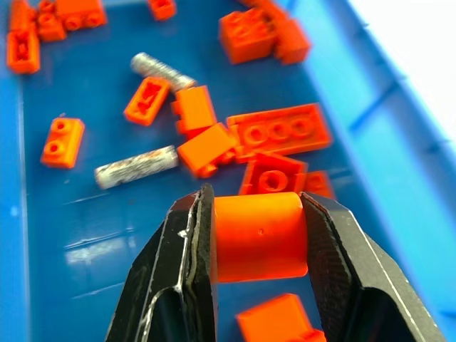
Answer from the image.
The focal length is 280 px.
Prompt: How wide must the gripper open to fit around the orange brick at [60, 149]? Report lengths in mm.
Response: Approximately 19mm.

Prompt: How long is it, the orange brick at [60, 149]? Report lengths in mm.
Response: Approximately 32mm.

